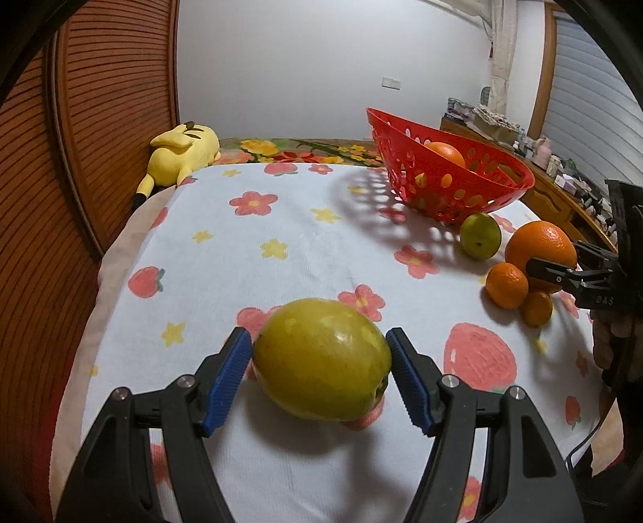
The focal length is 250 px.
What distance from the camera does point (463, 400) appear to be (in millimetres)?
62

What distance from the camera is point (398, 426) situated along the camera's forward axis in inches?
4.55

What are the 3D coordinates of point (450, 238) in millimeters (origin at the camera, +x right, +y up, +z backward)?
(152, 33, -257)

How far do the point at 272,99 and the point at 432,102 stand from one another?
1.433 metres

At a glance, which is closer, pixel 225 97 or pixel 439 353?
pixel 439 353

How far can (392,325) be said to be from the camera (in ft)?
0.549

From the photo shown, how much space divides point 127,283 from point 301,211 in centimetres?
18.7

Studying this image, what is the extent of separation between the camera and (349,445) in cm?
10.7

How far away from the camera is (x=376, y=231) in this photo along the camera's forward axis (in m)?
0.247

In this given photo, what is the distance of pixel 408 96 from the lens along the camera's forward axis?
1.697 m

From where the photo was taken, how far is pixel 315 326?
0.306 ft

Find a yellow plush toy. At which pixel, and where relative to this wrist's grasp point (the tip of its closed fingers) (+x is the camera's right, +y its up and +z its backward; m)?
(181, 155), offset (-0.476, 0.419, -0.557)

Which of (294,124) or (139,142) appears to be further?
(294,124)

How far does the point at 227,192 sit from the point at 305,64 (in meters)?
1.890

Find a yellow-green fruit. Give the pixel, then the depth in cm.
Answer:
[321, 358], 8.6 cm

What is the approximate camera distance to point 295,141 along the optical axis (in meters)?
1.242

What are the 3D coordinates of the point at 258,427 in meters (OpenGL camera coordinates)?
(-0.033, -0.086, -0.110)

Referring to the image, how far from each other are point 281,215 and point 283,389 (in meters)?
0.191

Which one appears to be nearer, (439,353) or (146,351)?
(146,351)

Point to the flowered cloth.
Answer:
[249, 241]
